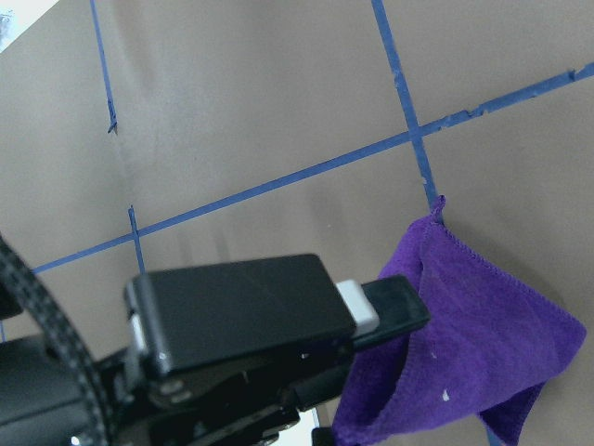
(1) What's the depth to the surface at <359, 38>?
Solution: Approx. 427 millimetres.
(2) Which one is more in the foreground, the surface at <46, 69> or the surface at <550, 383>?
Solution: The surface at <550, 383>.
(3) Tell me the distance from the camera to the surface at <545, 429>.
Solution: Approx. 351 millimetres.
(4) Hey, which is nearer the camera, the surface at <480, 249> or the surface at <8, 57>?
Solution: The surface at <480, 249>.
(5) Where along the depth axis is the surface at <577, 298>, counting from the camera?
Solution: Approx. 338 millimetres.
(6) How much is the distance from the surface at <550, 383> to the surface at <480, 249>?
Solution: Approx. 120 millimetres.
